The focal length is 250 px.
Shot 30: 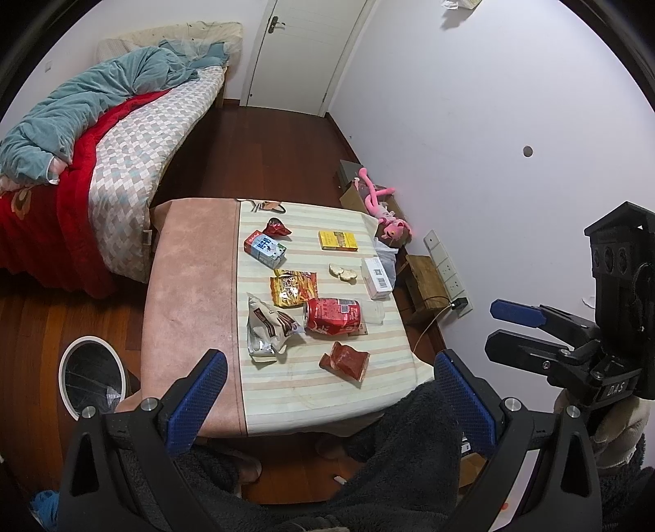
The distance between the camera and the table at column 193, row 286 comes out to 0.442 metres.
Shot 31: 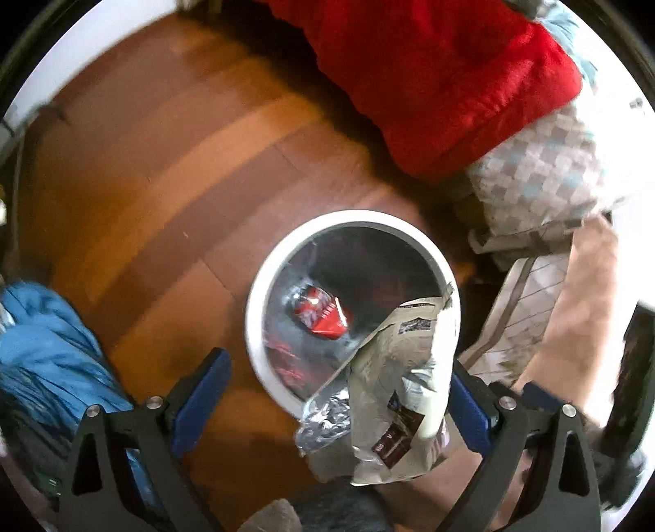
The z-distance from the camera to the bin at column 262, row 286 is 0.226 metres.
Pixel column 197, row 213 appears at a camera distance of 0.455 metres.
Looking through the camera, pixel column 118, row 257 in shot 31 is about 0.403 metres away.
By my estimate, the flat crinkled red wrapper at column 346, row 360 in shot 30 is 0.434 metres from the camera.
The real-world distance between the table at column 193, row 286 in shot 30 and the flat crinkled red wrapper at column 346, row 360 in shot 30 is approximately 0.327 metres.
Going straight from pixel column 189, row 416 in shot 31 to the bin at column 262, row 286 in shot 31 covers 0.165 metres.
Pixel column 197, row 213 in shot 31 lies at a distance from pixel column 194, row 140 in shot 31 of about 0.193 metres.
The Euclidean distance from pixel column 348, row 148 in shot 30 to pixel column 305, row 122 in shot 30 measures 0.601 metres.
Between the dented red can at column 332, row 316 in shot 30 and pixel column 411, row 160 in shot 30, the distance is 1.128 metres.
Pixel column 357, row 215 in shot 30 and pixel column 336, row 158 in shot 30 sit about 1.284 metres from each other.
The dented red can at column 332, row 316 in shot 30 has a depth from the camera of 0.456 metres.
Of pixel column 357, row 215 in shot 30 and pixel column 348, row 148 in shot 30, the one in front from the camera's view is pixel column 357, row 215 in shot 30.
